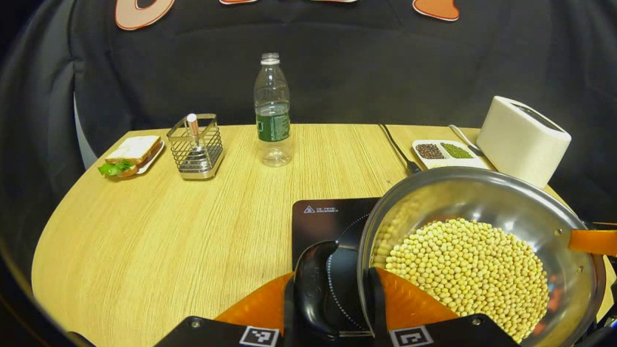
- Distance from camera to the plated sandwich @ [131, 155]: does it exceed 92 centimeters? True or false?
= False
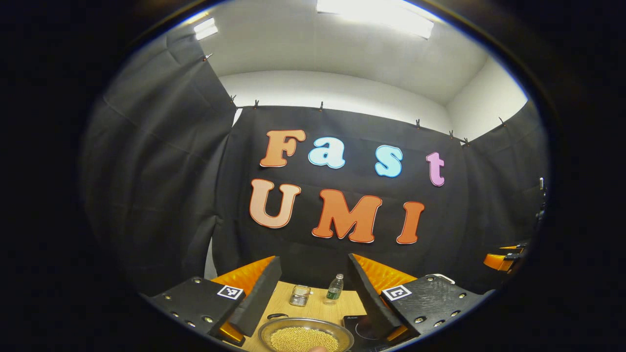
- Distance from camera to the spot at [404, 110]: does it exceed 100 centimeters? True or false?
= True
